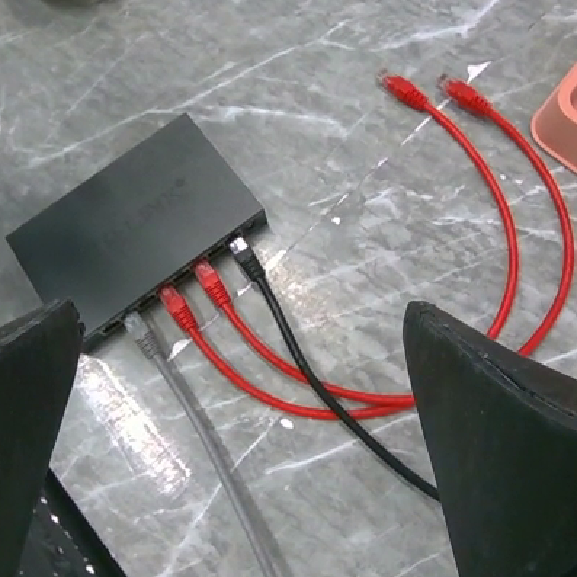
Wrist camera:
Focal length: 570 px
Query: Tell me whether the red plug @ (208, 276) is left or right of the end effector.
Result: left
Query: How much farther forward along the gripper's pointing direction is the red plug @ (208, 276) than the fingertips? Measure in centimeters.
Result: 14.8 cm
